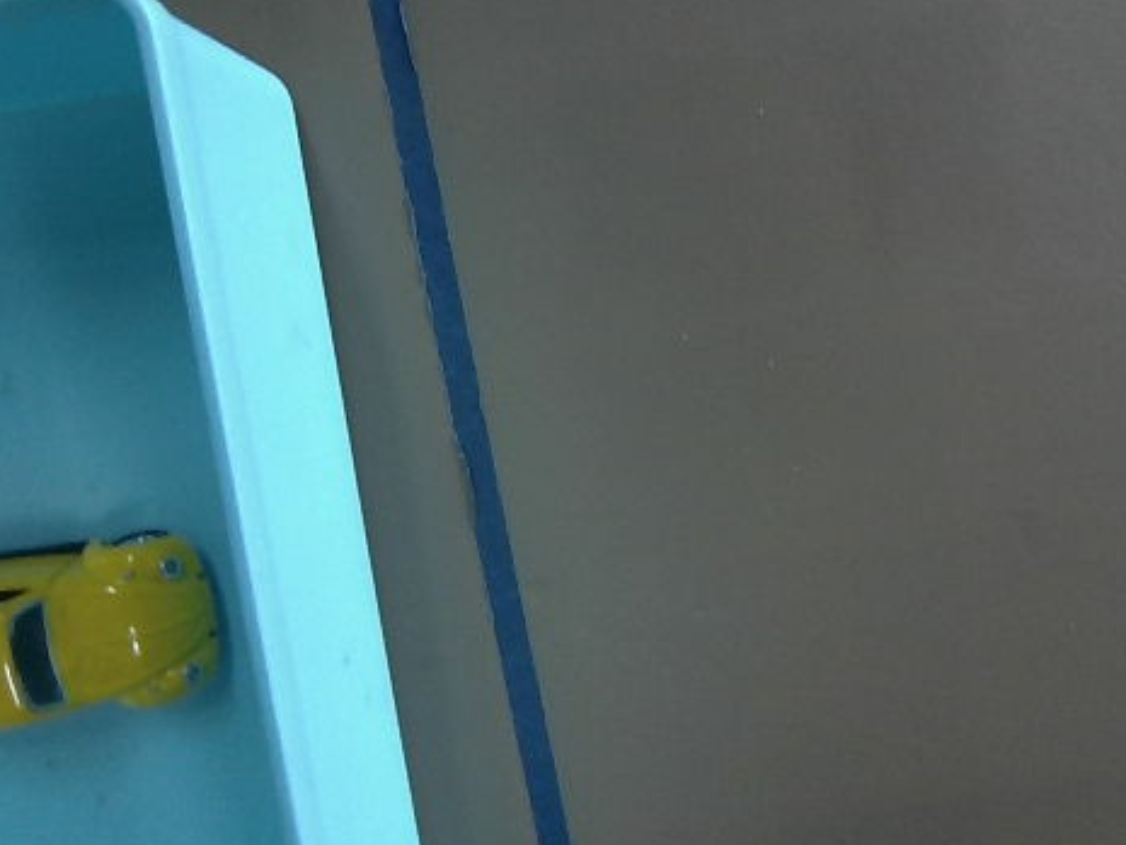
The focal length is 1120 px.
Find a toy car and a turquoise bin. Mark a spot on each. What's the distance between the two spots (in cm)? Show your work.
Toy car: at (10, 637), depth ≈ 30.8 cm
Turquoise bin: at (119, 366), depth ≈ 33.5 cm
Gap in the image plane ≈ 7.5 cm
Depth gap = 33.5 - 30.8 = 2.7 cm
Total distance = √(gap in the image plane² + depth gap²) = √(7.5² + 2.7²) = 8.0 cm
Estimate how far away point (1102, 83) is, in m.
0.32
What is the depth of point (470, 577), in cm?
34.1
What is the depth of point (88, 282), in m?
0.33
